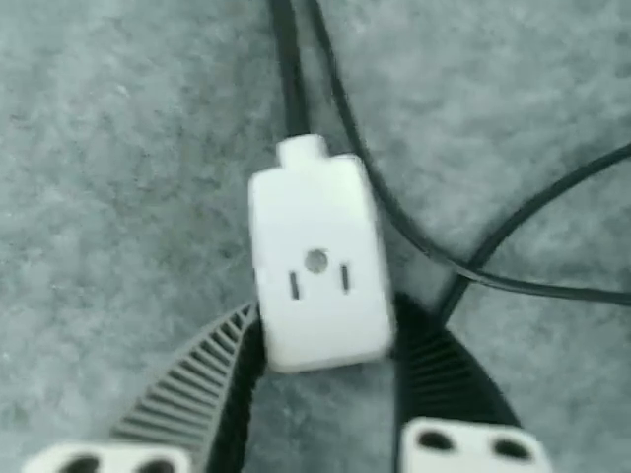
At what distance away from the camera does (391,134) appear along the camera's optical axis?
123 mm

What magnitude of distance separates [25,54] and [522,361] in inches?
6.44

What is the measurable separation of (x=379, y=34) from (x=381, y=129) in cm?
2.6

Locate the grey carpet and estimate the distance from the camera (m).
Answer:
(117, 148), 0.126 m

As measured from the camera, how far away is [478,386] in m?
0.086

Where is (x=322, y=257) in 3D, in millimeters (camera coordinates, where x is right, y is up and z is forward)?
(2, -5, 100)

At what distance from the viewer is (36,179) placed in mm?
126

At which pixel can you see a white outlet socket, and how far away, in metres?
(316, 246), 0.100 metres

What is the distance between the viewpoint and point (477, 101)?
0.123 m

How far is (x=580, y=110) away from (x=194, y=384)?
0.396ft

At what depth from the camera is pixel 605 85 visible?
0.402 ft

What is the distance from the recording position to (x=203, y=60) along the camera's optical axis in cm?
12.5

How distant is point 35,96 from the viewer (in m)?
0.127

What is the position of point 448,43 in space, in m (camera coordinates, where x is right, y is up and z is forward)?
(0.037, 0.053, 0.124)

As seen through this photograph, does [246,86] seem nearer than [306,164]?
No

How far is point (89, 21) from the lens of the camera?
0.126 metres

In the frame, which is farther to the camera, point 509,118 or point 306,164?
point 509,118

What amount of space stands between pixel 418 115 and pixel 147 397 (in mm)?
96
